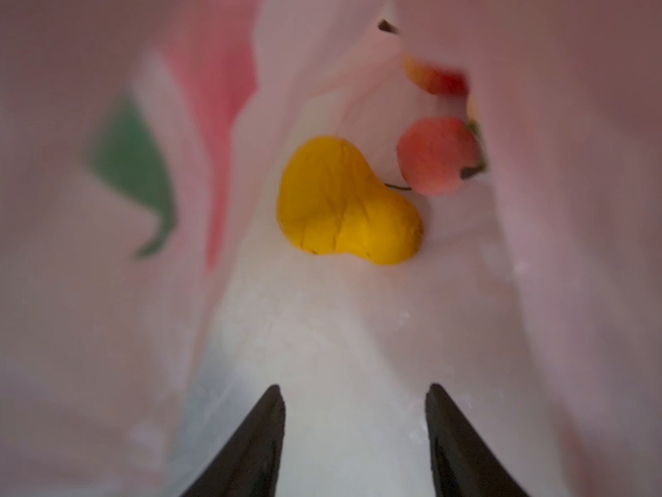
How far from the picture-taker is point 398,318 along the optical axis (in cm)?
15.9

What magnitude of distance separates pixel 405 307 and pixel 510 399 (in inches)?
2.43

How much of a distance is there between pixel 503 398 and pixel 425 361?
3.7cm

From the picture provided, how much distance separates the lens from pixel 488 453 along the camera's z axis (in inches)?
2.52

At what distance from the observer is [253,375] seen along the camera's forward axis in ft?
0.729

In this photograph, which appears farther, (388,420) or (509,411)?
(388,420)

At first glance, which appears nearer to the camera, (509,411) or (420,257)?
(509,411)

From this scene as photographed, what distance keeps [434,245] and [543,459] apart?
0.319ft

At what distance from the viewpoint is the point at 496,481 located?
0.057 m

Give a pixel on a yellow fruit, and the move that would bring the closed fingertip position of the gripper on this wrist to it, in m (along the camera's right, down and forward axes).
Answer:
(344,206), offset (0.000, -0.069, 0.052)

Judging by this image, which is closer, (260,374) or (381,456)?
(381,456)

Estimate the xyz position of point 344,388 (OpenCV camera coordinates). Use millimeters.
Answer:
(9, 80, 172)

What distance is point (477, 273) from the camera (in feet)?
0.447

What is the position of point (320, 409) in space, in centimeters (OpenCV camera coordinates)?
(-0.6, 9.5, 18.0)

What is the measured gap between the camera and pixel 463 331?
134 mm

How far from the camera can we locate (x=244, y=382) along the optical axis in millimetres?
227

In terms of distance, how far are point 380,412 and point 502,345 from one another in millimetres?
75

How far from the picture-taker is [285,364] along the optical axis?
205 millimetres

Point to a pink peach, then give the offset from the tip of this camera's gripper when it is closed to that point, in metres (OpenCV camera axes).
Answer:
(436, 156), offset (0.047, -0.092, 0.042)
